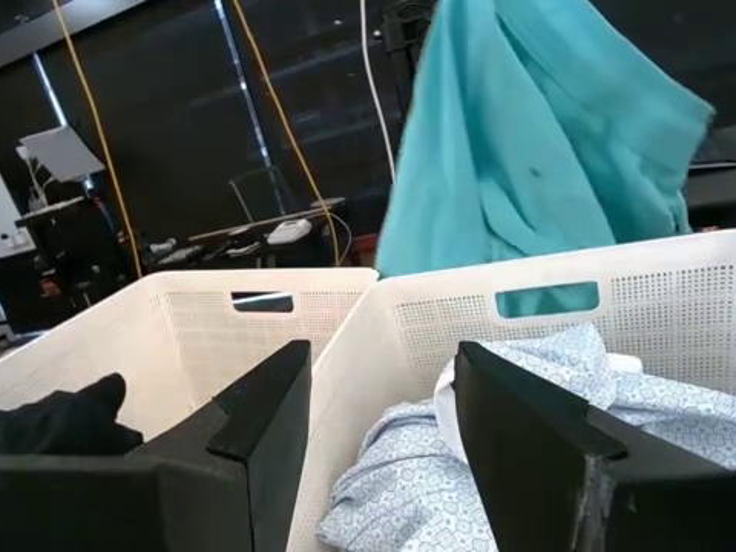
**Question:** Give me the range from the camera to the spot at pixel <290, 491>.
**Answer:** 0.3 feet.

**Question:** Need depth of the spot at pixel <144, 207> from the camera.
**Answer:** 11.1 feet.

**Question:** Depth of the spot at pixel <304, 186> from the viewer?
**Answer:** 10.7 feet.

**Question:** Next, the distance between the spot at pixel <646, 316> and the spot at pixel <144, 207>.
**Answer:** 11.5 feet.

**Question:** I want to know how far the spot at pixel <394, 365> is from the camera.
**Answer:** 1.6 feet.

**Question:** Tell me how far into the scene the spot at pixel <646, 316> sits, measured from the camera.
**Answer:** 1.5 feet.

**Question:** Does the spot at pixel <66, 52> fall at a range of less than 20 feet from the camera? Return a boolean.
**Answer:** True

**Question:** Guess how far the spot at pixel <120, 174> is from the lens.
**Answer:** 11.0 feet.

